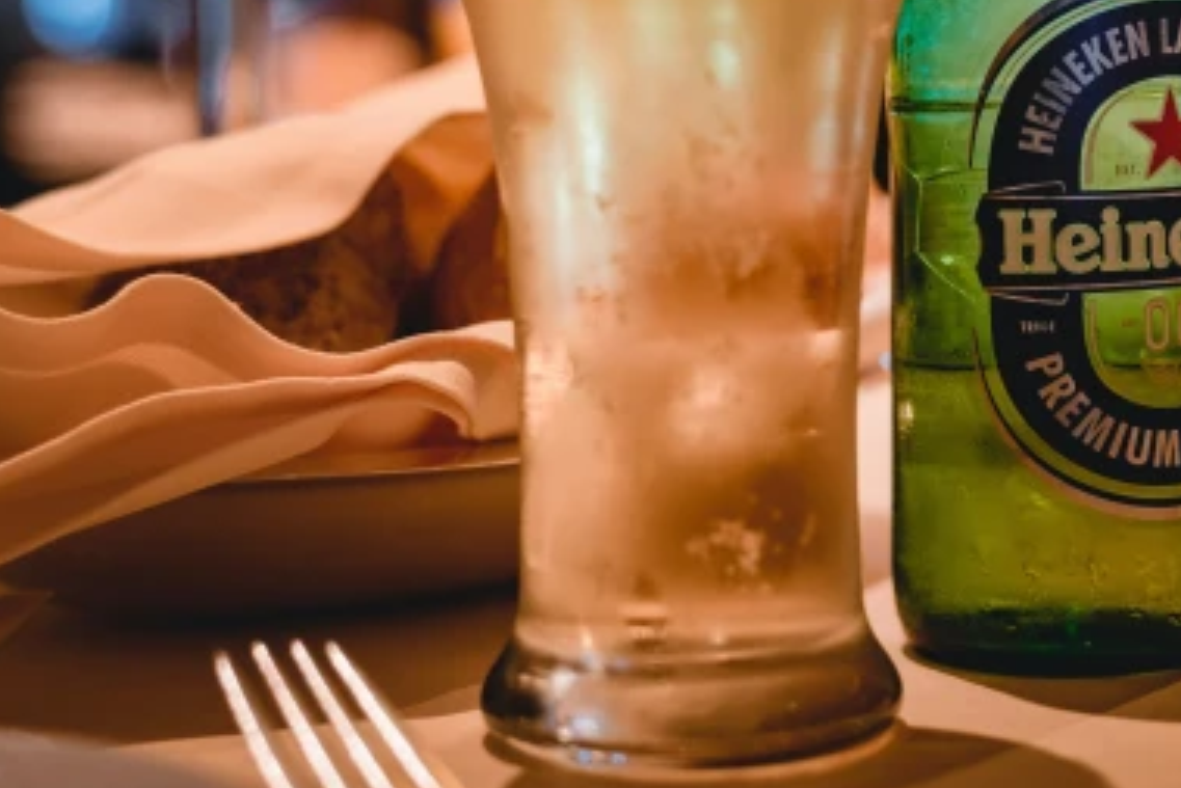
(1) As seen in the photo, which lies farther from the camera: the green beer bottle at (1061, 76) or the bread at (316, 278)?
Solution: The bread.
